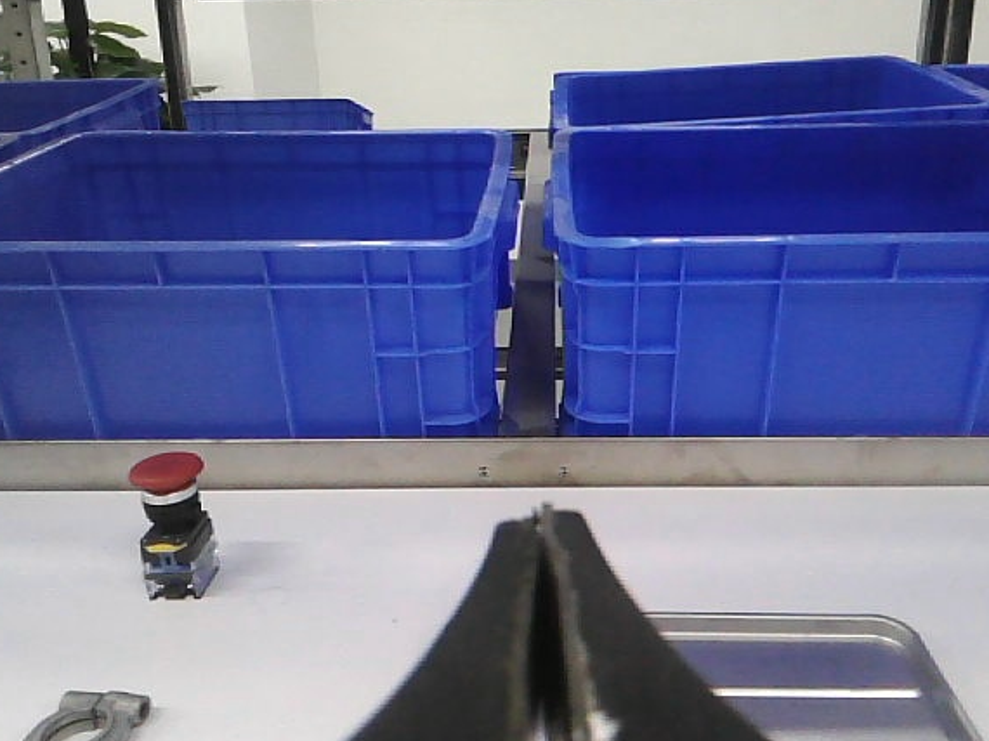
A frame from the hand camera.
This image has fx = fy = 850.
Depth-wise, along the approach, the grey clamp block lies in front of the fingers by 20.2 cm.
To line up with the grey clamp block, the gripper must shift left.
